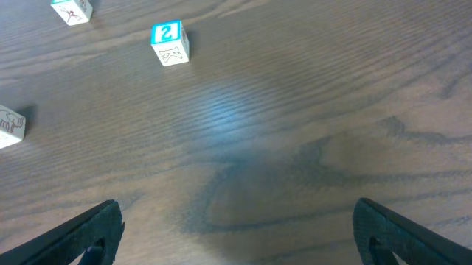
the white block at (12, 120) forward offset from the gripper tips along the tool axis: 14.0 cm
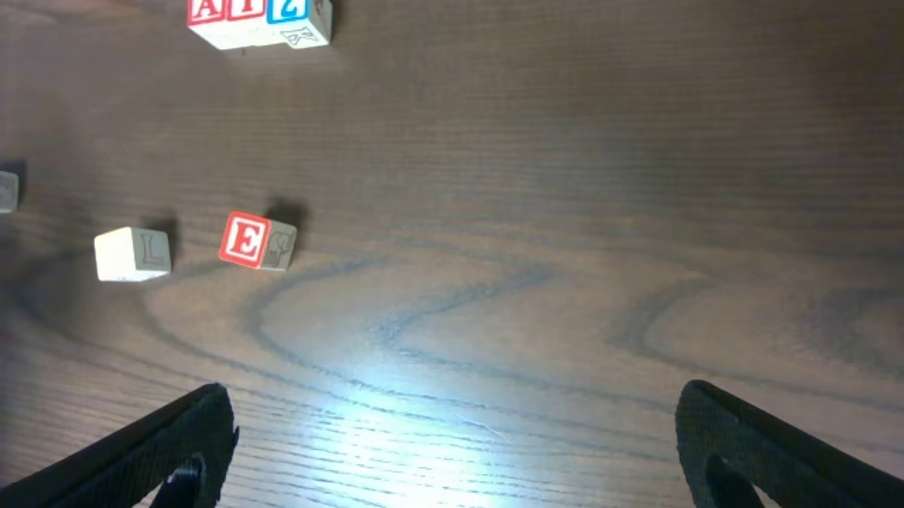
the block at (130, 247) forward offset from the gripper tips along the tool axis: 19.3 cm
